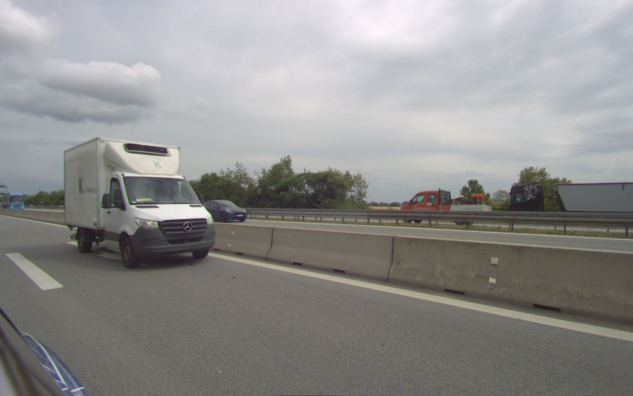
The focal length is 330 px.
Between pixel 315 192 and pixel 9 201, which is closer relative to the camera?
pixel 315 192

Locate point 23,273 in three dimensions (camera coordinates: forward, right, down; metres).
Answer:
(6.95, -6.09, 1.58)

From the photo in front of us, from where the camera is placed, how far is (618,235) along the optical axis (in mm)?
13218

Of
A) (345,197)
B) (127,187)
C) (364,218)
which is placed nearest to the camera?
(127,187)

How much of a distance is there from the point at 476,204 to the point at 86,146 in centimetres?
2061

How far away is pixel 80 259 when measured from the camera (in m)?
8.75

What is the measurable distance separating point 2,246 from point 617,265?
1673cm

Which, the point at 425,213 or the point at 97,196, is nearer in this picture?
the point at 97,196

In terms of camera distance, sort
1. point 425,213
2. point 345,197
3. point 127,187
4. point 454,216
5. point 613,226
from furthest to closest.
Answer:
point 345,197 → point 425,213 → point 454,216 → point 613,226 → point 127,187

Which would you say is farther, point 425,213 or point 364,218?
point 364,218

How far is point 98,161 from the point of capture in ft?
30.7

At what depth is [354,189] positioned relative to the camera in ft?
213

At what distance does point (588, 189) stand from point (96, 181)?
113 feet

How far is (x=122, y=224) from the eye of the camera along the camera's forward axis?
328 inches

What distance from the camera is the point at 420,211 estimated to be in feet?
69.1

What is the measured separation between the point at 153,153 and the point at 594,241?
15.6 m

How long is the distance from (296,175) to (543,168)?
4906cm

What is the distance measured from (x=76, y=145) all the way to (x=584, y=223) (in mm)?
18699

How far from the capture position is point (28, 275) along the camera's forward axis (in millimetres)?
6798

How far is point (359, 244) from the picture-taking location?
665 cm

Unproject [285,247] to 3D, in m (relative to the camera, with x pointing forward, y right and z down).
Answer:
(8.06, -0.63, 1.22)

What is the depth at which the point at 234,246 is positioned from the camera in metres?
9.49

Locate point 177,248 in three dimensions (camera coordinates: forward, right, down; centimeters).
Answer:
(928, -379, 142)
